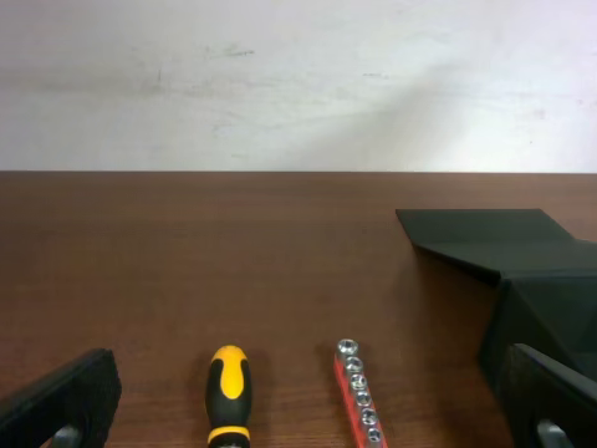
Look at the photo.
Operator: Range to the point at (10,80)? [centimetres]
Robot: 53.0 centimetres
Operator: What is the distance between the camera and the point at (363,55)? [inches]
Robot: 21.4 inches
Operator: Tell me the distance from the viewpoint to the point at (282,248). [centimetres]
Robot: 44.4 centimetres
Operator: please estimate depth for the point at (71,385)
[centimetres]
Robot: 7.9 centimetres
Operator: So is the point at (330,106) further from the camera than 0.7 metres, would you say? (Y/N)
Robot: N
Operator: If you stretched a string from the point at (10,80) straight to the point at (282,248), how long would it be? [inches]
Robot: 16.6 inches
